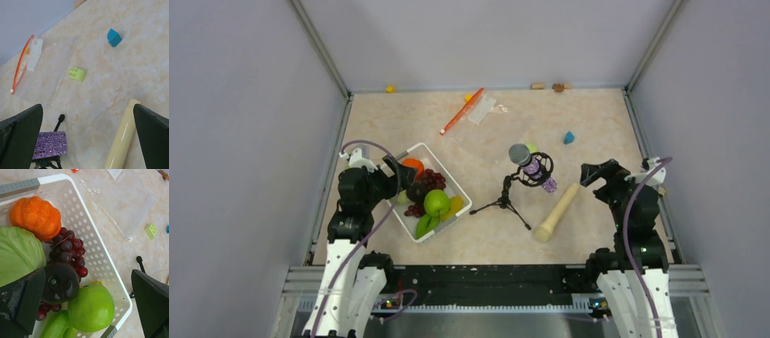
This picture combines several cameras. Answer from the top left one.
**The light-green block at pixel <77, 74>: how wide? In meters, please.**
About 0.033 meters

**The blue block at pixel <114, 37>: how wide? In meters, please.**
About 0.039 meters

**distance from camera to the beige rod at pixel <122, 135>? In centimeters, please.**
About 30.5 centimeters

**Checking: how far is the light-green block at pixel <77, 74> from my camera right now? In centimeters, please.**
About 44.6 centimeters

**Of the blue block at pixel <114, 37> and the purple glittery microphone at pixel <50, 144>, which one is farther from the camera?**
The blue block

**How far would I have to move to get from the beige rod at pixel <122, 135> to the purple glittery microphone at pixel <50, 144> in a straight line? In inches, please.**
About 5.8 inches

